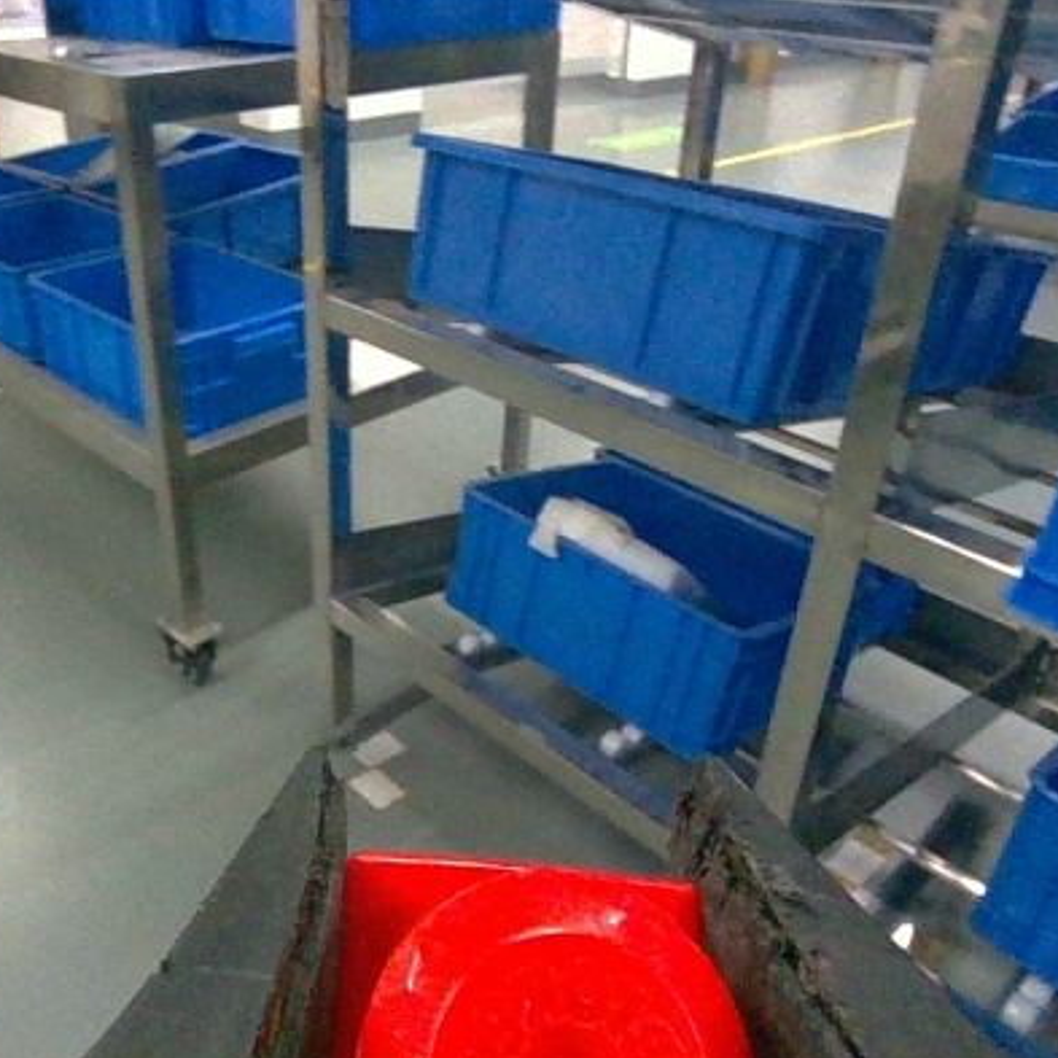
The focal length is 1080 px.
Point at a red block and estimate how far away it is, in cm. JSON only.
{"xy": [537, 1027], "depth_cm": 7.2}
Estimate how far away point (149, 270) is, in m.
1.36
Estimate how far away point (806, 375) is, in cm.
92.7
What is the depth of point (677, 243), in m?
0.92
